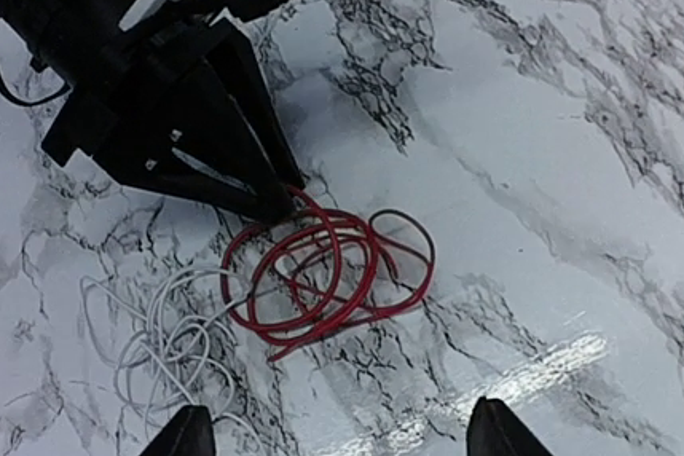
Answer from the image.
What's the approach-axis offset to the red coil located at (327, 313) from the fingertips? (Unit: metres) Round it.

0.13

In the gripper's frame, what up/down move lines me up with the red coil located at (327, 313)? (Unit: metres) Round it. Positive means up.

-0.09

